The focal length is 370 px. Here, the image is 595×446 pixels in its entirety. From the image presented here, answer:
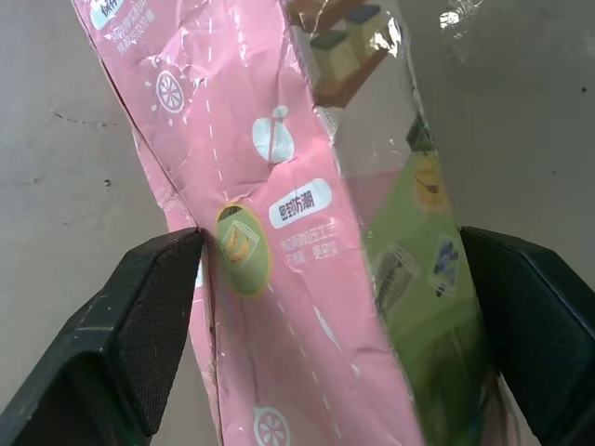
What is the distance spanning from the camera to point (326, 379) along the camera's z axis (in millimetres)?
72

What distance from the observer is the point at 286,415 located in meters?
0.086

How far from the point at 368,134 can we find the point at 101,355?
5.6 centimetres

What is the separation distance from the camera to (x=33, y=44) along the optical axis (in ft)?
0.401

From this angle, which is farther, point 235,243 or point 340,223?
point 235,243

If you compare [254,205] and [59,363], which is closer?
[59,363]

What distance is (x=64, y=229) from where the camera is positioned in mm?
121

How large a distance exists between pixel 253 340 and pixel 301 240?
0.035 meters

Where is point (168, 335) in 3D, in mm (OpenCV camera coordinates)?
(-27, 24, 78)

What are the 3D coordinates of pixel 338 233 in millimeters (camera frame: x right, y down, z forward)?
(7, 2, 62)

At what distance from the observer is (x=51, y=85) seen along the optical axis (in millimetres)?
123

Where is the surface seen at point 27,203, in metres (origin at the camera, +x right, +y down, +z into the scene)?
(-0.090, -0.007, 0.121)

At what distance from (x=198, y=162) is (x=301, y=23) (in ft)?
0.142

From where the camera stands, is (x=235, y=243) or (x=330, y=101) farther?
(x=235, y=243)

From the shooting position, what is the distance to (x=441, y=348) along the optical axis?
0.066m

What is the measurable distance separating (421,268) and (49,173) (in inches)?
4.82

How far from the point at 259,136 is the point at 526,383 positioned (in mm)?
71

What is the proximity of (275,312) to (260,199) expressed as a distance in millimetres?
25

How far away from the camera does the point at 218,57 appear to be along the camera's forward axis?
7.7 centimetres

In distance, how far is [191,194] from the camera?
0.098 meters

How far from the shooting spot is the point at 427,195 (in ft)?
0.223
